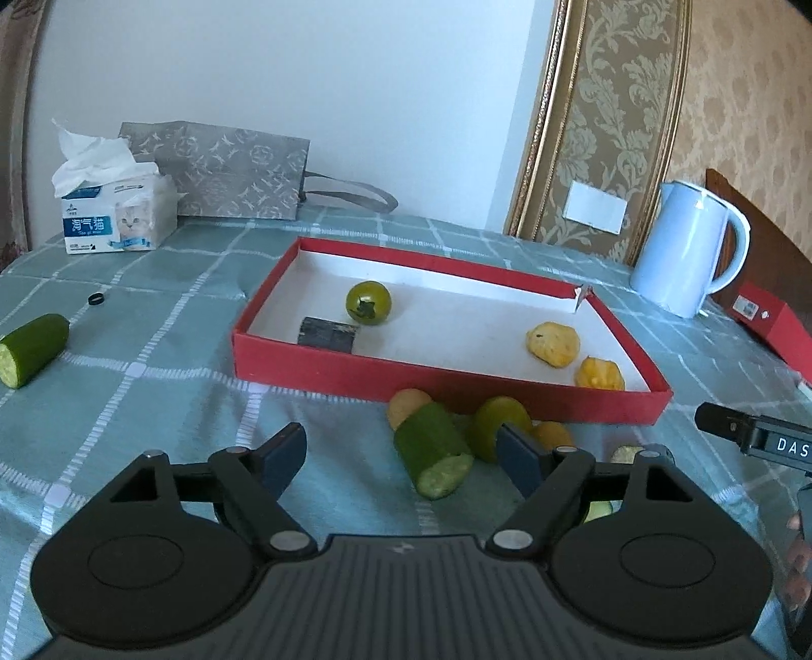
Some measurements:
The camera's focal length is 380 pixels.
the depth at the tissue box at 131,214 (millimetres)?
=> 319 mm from the camera.
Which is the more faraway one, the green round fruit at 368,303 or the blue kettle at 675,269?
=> It would be the blue kettle.
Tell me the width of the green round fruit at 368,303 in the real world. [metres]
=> Just about 0.035 m.
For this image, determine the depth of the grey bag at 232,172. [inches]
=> Somewhere near 17.5 in.
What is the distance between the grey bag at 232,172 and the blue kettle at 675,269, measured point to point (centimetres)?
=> It comes to 72.5 cm.
